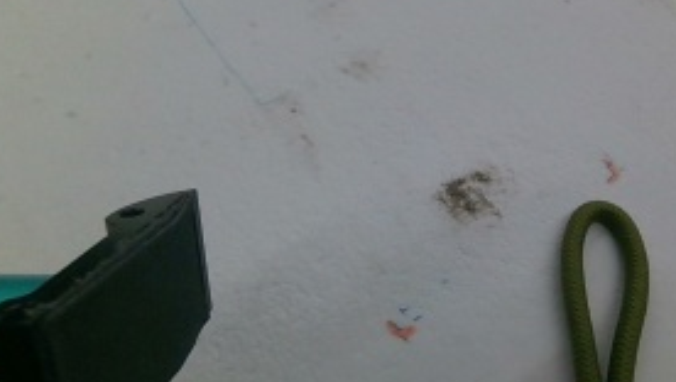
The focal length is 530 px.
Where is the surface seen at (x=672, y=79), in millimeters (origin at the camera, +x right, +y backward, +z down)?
(142, -209, -48)

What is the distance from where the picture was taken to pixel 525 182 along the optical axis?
0.622 ft

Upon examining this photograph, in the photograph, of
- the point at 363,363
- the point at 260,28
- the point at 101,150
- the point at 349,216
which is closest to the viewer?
the point at 363,363

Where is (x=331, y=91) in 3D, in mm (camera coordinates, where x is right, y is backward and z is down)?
(-2, -219, -40)

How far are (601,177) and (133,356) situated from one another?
0.562ft

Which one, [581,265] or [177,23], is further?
[177,23]

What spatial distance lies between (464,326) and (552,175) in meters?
0.068

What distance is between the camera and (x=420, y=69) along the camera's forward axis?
0.727ft

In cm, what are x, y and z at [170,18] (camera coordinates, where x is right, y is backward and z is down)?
(-7.4, -24.8, -7.7)

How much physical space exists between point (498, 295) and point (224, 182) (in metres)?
0.105

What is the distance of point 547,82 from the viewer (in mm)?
213

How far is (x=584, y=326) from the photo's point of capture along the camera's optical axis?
0.513 ft

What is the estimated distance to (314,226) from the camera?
0.618 feet

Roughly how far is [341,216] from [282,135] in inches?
1.67

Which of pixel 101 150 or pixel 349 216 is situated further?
pixel 101 150

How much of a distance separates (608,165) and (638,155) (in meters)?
0.013

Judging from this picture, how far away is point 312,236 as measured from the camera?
0.186 m

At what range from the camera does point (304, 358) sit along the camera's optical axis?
6.51 inches

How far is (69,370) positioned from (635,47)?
0.240 m

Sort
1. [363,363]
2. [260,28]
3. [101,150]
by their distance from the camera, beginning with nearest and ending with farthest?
[363,363]
[101,150]
[260,28]

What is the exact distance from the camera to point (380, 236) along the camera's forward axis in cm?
18.4

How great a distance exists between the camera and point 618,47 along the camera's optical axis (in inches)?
8.67

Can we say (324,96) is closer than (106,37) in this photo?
Yes
